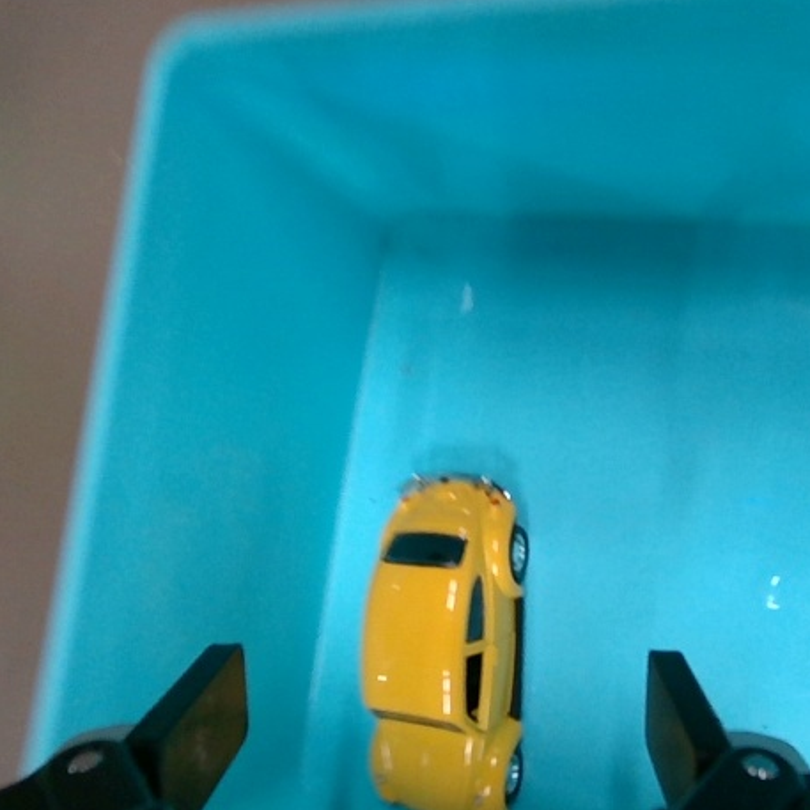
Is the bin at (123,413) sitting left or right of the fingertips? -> Left
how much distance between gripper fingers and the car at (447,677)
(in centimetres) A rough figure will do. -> 4 cm
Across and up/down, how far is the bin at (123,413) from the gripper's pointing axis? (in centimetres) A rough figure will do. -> Left 8 cm; up 6 cm
